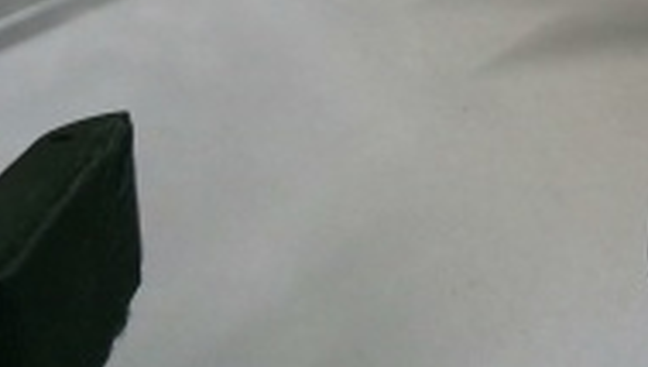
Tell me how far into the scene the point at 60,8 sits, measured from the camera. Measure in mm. Looks like 212 millimetres.
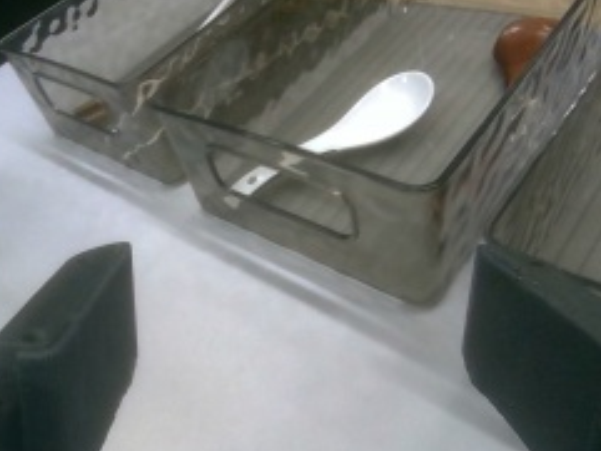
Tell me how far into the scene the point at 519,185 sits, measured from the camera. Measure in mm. Looks like 180 millimetres.
